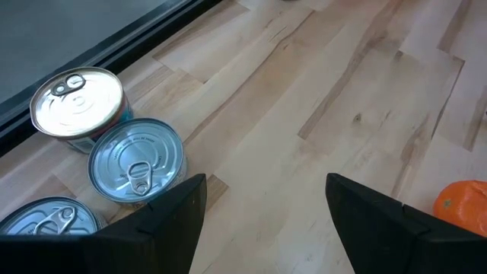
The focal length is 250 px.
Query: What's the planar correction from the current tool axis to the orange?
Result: Adjust 176 mm to the right and 68 mm down.
